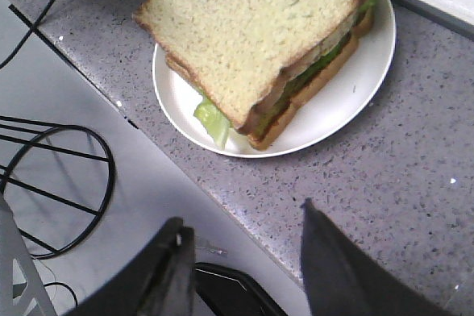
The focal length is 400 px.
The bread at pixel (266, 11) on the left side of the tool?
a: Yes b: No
b: No
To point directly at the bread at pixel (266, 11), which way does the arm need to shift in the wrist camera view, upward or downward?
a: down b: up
b: up
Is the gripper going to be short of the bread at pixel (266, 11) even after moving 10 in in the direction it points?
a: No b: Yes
a: No
